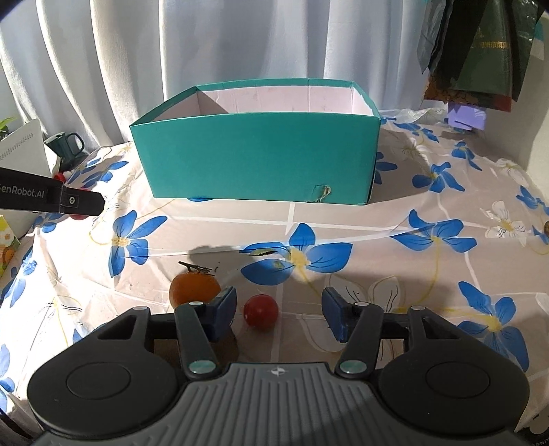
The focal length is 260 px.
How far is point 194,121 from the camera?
0.240m

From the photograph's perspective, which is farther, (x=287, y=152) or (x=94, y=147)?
(x=94, y=147)

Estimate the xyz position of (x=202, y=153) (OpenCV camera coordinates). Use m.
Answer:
(-0.084, -0.086, 0.268)

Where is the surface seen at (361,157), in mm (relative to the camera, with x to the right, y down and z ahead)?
(86, -76, 247)

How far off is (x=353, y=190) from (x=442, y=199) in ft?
0.441

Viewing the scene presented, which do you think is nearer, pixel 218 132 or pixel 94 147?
pixel 218 132

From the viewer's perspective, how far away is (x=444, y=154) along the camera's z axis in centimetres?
38.3

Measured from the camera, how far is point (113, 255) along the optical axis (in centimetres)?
25.1

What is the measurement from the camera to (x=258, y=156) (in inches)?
10.34

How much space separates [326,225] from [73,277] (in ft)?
0.988

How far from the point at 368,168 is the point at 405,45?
0.418 metres

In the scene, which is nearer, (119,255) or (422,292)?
(422,292)

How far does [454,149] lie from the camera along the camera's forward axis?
1.311 ft

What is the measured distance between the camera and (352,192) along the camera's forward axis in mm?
279

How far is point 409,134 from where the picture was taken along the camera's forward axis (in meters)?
0.451

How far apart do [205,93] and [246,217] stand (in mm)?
281

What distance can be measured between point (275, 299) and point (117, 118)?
538 mm

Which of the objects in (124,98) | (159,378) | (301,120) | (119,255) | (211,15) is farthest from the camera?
(124,98)

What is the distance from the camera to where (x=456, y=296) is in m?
0.188

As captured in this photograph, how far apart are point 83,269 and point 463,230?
45.4 cm

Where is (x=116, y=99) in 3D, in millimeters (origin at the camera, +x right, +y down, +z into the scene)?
(-350, -285, 419)

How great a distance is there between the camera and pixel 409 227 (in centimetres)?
25.6

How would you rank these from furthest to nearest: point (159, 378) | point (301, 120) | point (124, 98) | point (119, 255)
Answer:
point (124, 98) > point (119, 255) > point (301, 120) > point (159, 378)
